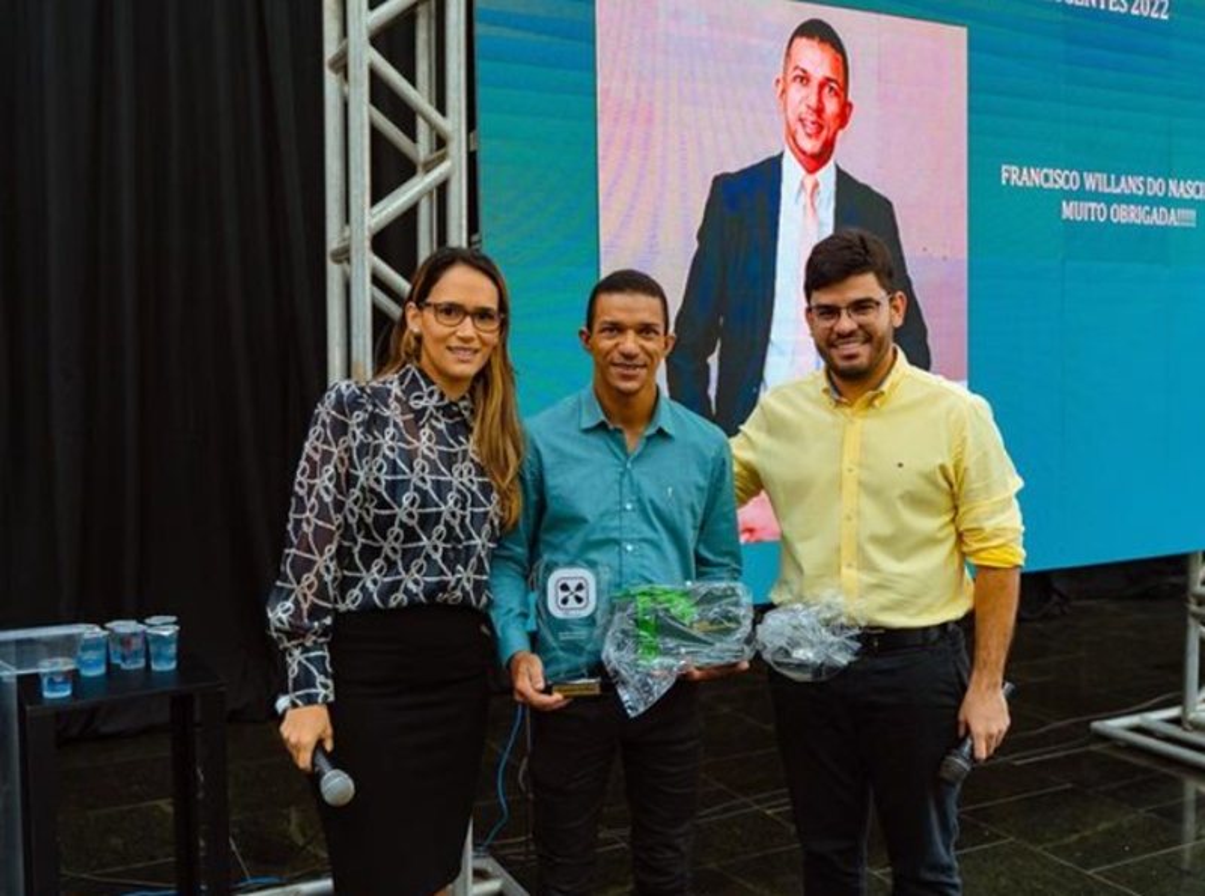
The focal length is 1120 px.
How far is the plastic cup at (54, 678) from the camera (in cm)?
211.5
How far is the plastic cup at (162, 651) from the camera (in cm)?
228.3
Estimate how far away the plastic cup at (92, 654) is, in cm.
222.9
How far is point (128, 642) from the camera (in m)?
2.29
